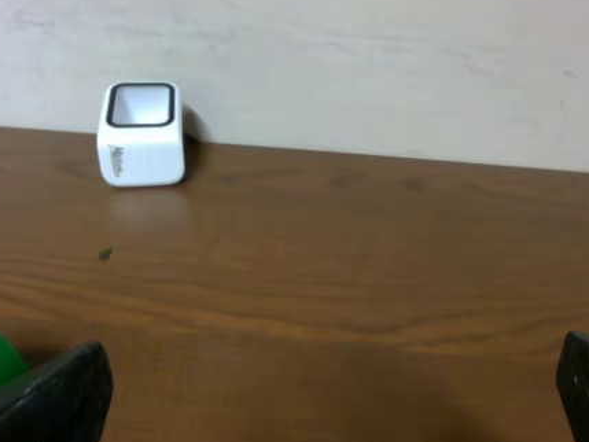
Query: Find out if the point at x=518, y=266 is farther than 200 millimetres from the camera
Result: yes
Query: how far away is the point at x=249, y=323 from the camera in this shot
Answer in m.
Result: 0.335 metres
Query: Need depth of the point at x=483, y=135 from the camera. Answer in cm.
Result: 56.3 centimetres
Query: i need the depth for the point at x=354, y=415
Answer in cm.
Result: 27.1 centimetres
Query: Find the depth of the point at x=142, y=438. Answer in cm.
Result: 25.9 centimetres
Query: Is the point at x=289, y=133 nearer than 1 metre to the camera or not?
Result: yes
